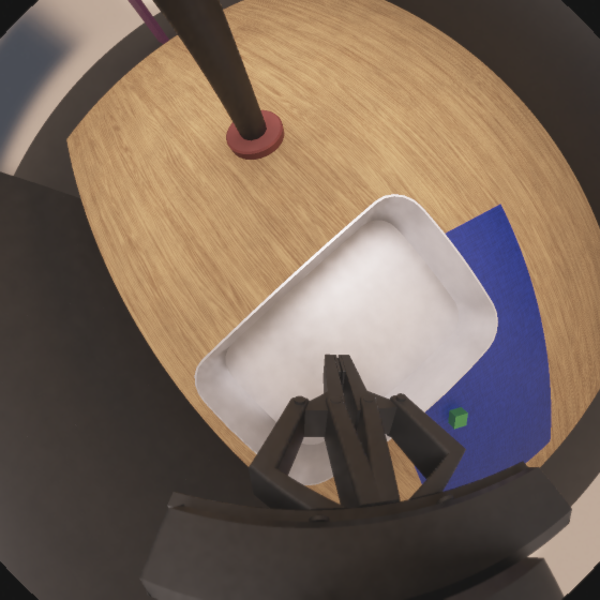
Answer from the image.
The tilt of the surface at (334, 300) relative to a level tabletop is 0 degrees.
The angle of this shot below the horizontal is 84 degrees.
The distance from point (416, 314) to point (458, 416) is 7.0 inches.
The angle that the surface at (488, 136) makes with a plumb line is 90 degrees.
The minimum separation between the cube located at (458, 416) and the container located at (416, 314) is 4.1 inches.
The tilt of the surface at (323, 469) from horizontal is 90 degrees.
